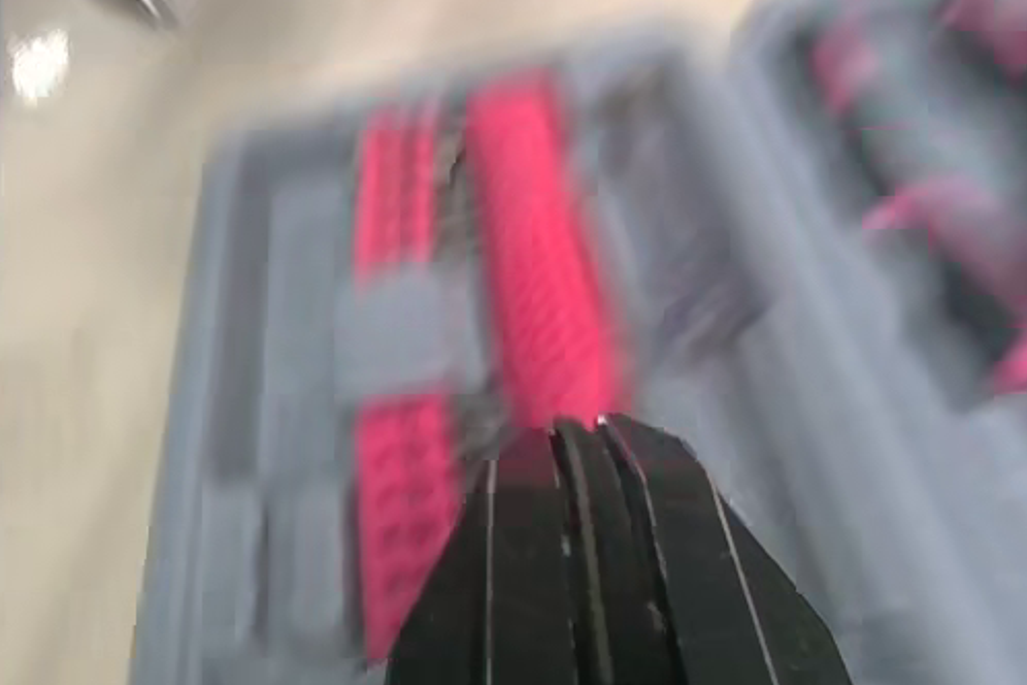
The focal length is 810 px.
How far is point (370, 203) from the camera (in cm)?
15.9
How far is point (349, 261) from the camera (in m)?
0.167
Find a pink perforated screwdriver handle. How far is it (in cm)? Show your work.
Position in the image: (547, 304)
Endpoints: (488, 264), (589, 242)
Size in pixels = sqrt((589 - 488)^2 + (264 - 242)^2) = 103 px
Physical size: about 1.8 cm
Depth = focal length * physical size / size in pixels = 810 * 1.8 / 103 = 14.2 cm
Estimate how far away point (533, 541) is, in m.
0.069
